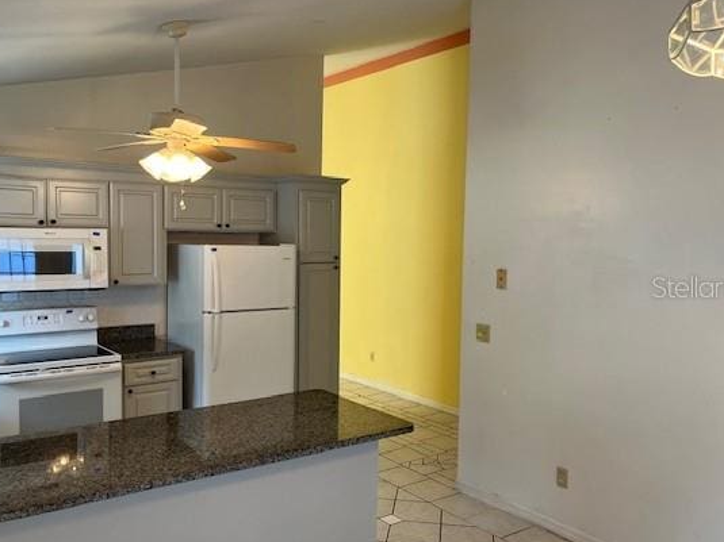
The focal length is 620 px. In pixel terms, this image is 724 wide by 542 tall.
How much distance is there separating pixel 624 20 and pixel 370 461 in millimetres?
2535

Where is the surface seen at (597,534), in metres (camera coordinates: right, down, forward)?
(1.26, 1.42, 3.35)

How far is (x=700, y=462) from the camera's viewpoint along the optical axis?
293cm

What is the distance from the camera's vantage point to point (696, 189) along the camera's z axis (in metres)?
2.95

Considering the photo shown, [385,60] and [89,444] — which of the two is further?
[385,60]

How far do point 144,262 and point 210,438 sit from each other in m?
2.66

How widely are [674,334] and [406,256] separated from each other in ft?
11.9

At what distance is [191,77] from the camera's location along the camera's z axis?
15.9ft

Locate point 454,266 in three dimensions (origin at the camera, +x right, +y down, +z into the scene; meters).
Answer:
(0.86, -0.04, 5.91)

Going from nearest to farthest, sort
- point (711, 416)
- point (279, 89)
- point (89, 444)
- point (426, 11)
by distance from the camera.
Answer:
point (89, 444)
point (711, 416)
point (426, 11)
point (279, 89)

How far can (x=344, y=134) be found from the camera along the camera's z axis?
289 inches

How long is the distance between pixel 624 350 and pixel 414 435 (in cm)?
247

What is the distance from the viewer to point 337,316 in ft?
17.1

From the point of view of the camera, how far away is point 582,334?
136 inches

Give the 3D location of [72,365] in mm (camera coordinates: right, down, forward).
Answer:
(-1779, 582, 3779)

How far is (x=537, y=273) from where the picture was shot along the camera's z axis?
3688 mm

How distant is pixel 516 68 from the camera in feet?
12.4

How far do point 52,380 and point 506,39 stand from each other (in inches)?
135

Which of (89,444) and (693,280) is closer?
(89,444)

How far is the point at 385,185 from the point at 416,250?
849 mm

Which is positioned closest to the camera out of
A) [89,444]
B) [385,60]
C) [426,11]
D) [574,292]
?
[89,444]

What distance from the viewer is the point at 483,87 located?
4002 mm
